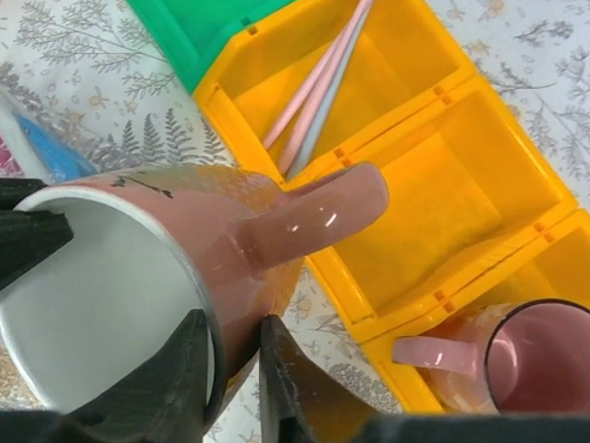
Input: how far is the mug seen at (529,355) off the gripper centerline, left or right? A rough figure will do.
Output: Right 22 cm
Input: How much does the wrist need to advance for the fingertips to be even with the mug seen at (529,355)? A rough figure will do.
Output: 11 cm
